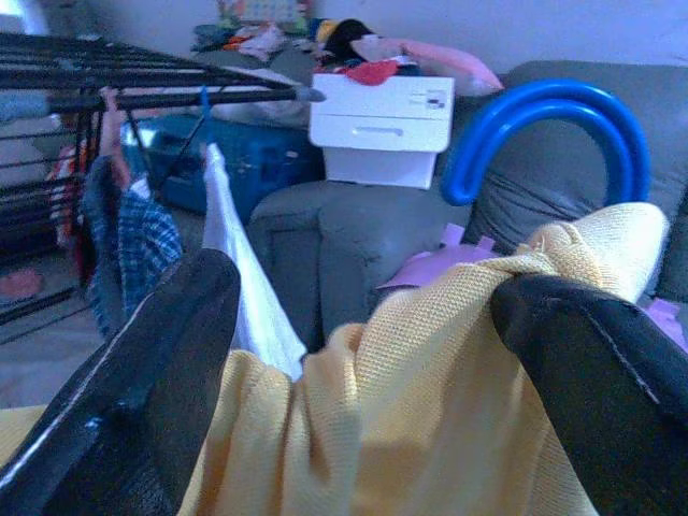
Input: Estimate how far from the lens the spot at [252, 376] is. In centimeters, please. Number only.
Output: 9.3
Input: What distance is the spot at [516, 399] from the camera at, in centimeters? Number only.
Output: 10.3
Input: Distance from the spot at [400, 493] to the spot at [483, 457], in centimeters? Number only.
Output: 2.2
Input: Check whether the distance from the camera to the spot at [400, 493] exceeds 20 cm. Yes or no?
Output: No.
